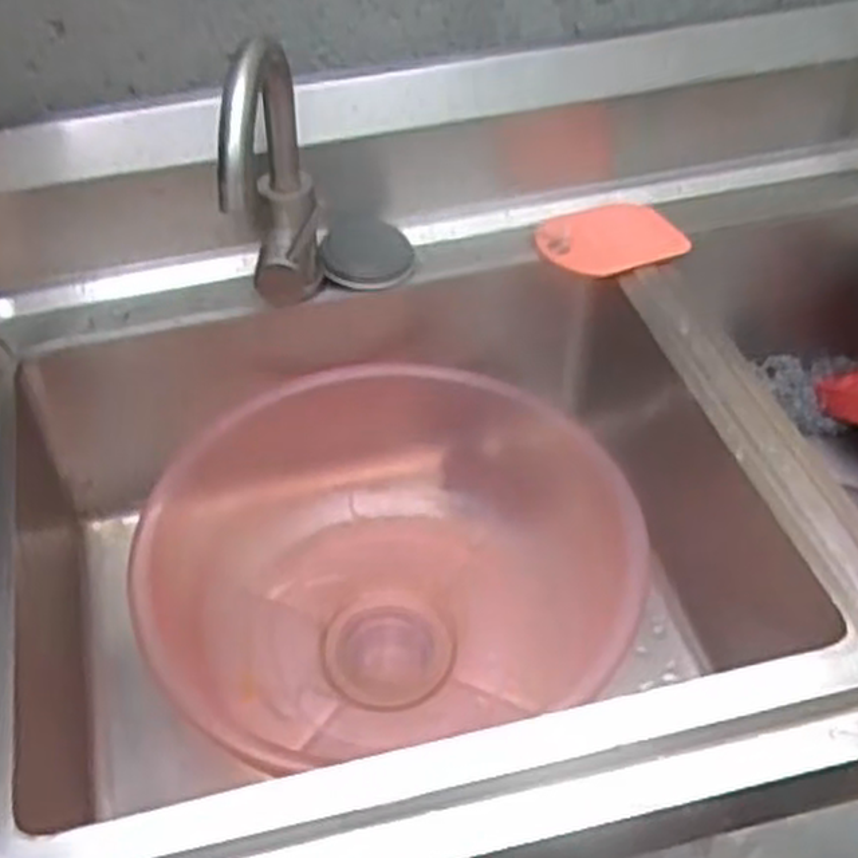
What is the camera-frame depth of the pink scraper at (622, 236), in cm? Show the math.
Edges: (543, 257), (672, 224)
Physical span parallel to the image plane ≈ 11.4 cm
Apparent span = √((672 − 543)² + (257 − 224)²) = 133 px
Focal length ≈ 1040 px
Depth = focal length × physical span ÷ apparent span = 1040 × 11.4 ÷ 133 = 89.1 cm
